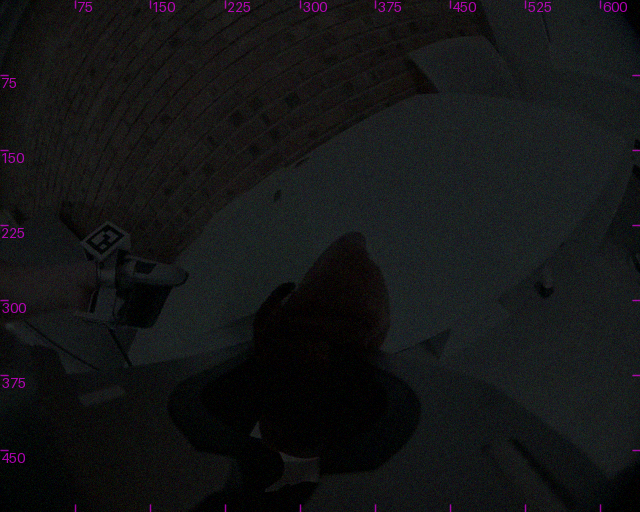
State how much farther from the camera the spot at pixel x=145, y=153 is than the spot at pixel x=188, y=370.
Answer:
approx. 34.7 cm
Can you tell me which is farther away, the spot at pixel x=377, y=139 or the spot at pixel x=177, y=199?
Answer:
the spot at pixel x=177, y=199
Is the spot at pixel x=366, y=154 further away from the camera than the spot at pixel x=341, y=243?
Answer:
yes
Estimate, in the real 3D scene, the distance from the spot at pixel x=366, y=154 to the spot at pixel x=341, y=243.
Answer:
approx. 32.2 cm
